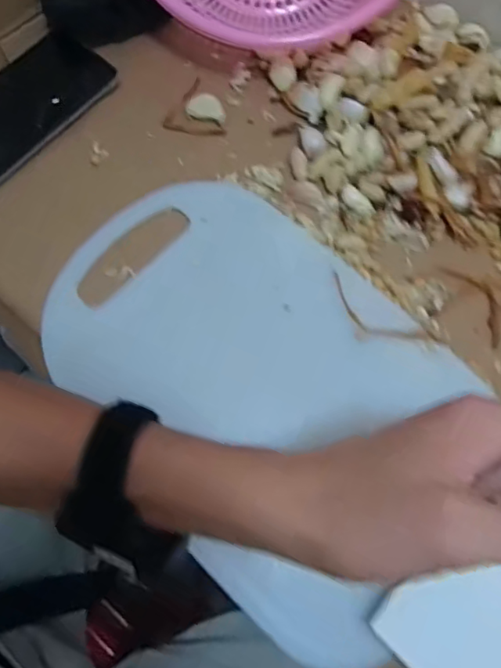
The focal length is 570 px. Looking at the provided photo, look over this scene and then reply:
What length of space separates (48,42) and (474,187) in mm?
370

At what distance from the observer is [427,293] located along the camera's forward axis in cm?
43.9

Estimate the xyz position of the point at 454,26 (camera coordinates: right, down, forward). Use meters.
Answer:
(0.185, -0.279, 0.497)

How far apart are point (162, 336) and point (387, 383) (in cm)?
15.8

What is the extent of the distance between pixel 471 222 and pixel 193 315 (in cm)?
23.5

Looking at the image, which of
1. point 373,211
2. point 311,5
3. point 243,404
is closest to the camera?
point 243,404

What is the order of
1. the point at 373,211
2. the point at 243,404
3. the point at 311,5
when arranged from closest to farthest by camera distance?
the point at 243,404
the point at 373,211
the point at 311,5

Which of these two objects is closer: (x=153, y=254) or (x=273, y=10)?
(x=153, y=254)

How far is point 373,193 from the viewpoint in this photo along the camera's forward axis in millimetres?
450

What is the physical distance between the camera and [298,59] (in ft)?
1.552

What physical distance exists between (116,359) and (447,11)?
1.403 feet

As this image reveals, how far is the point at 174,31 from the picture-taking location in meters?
0.474

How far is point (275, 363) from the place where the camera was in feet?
1.335

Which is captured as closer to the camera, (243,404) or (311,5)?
(243,404)

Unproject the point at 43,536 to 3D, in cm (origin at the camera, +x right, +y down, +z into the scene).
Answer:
(-19.3, 18.3, 55.0)

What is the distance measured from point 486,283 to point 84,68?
0.369 m

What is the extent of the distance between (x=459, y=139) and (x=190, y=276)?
0.239 m

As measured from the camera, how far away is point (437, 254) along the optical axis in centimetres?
45.2

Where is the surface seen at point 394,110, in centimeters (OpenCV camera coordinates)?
(11.6, -18.0, 44.8)

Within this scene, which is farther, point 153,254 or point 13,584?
point 13,584

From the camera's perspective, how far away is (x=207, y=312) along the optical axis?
40.8cm

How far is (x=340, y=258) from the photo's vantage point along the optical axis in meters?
0.433

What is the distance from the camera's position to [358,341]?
41.3 cm
